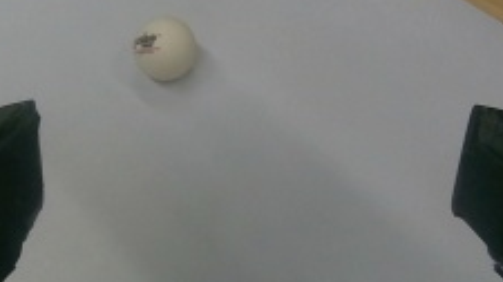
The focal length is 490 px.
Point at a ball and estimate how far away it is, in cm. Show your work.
Pixel: (164, 48)
Edge pixels: (166, 16), (166, 81)
Apparent size = 81 - 16 = 65 px
Actual size: about 3.9 cm
Distance from the camera = focal length * actual size / apparent size = 490 * 3.9 / 65 = 29.4 cm
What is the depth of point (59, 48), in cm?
32.9
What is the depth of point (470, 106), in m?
0.321
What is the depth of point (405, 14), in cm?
35.9
